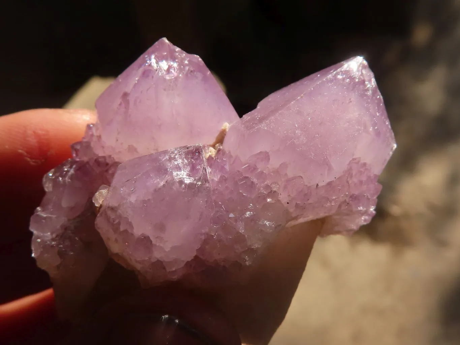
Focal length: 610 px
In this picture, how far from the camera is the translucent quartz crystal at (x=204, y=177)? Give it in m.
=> 0.068
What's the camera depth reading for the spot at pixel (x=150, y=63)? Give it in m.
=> 0.076
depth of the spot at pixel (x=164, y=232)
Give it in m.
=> 0.067
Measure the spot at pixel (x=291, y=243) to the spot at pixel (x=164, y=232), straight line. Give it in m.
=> 0.020
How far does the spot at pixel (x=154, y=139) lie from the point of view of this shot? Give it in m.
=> 0.074
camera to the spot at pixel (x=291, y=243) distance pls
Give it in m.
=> 0.079
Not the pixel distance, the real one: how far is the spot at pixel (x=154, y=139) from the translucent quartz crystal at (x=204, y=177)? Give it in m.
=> 0.010
